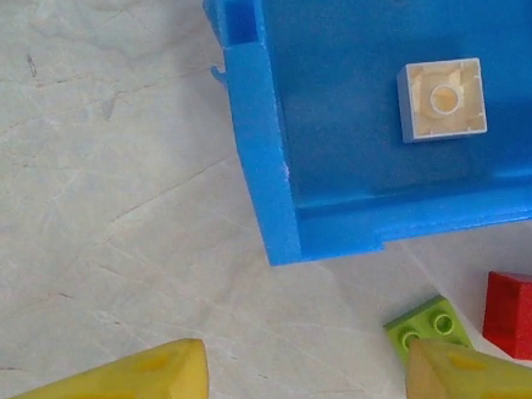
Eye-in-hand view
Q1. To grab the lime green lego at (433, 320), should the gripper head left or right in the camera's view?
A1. Right.

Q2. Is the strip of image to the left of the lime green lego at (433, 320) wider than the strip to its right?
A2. Yes.

